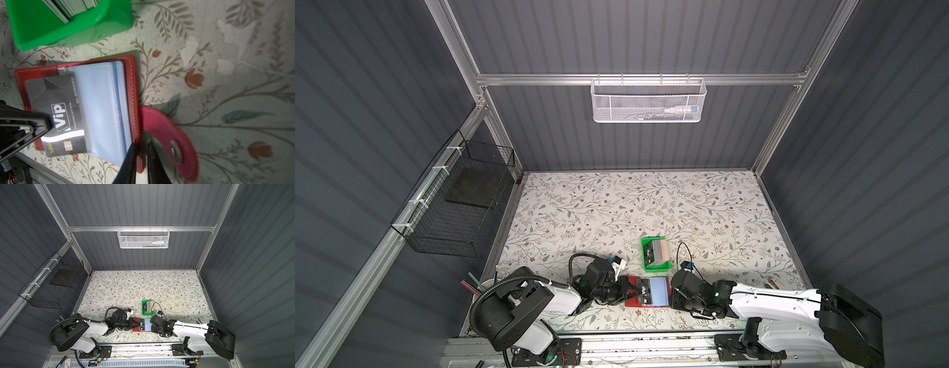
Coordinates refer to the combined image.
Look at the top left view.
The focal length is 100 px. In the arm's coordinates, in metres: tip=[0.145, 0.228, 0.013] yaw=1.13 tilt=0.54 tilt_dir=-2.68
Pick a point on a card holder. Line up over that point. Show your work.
Card holder: pixel (132, 95)
Where the gripper would land: (141, 148)
Gap right in the image ≈ -0.006 m
Gap up in the image ≈ 0.046 m
Image right, in the arm's axes = (cos(yaw), sin(yaw)) = (cos(1.13), sin(1.13)) = (0.427, 0.904)
Image up, in the arm's axes = (-sin(yaw), cos(yaw)) = (-0.904, 0.427)
Move = gap right × image right + gap up × image up = -0.006 × (0.427, 0.904) + 0.046 × (-0.904, 0.427) = (-0.044, 0.014) m
Target = tip + move = (0.145, 0.228) + (-0.044, 0.014) = (0.101, 0.242) m
Distance to move = √((-0.044)² + 0.014²) = 0.046 m
Lined up before moving (within 0.02 m)? 0.046 ≥ 0.02, so no
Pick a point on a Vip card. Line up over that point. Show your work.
Vip card: pixel (64, 103)
Where the gripper would land: (141, 148)
Gap right in the image ≈ -0.082 m
Gap up in the image ≈ 0.034 m
Image right, in the arm's axes = (cos(yaw), sin(yaw)) = (cos(1.13), sin(1.13)) = (0.427, 0.904)
Image up, in the arm's axes = (-sin(yaw), cos(yaw)) = (-0.904, 0.427)
Move = gap right × image right + gap up × image up = -0.082 × (0.427, 0.904) + 0.034 × (-0.904, 0.427) = (-0.066, -0.060) m
Target = tip + move = (0.145, 0.228) + (-0.066, -0.060) = (0.079, 0.168) m
Distance to move = √((-0.066)² + (-0.060)²) = 0.089 m
Lined up before moving (within 0.02 m)? 0.089 ≥ 0.02, so no
